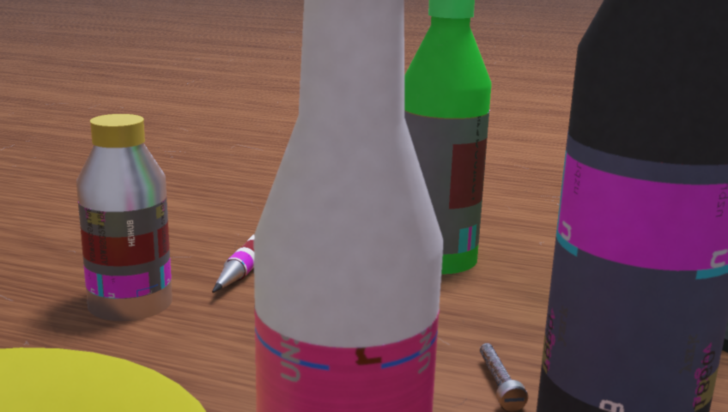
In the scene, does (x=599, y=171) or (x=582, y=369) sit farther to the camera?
(x=582, y=369)

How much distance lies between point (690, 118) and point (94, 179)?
0.32 meters

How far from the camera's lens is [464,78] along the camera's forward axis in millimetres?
534

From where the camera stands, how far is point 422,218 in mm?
246

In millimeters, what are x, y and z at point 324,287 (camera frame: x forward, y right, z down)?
(236, -11, 23)

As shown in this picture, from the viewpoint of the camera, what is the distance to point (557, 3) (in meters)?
2.51

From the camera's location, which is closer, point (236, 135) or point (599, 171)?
point (599, 171)

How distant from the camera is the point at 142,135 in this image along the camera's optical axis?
0.48 metres

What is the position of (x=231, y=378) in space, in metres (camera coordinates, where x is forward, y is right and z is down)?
(0.440, -0.071, 0.092)

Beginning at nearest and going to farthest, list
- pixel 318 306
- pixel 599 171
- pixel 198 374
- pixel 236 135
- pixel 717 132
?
pixel 318 306, pixel 717 132, pixel 599 171, pixel 198 374, pixel 236 135

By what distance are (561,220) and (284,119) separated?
0.67 meters

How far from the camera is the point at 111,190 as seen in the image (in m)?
0.47

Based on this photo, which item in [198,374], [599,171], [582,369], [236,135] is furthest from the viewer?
[236,135]

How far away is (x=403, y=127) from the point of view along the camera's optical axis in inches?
9.64

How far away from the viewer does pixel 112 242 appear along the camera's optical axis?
479mm

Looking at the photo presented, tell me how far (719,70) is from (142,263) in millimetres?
334

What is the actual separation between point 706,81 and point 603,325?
0.348 ft

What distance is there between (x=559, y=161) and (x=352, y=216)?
2.145ft

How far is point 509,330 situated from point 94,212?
0.26 metres

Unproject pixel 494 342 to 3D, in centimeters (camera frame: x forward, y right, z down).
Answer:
(48.5, 7.7, 8.0)

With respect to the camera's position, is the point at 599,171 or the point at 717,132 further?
the point at 599,171

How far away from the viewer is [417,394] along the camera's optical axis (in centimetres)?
25.9

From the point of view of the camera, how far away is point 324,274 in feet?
0.77
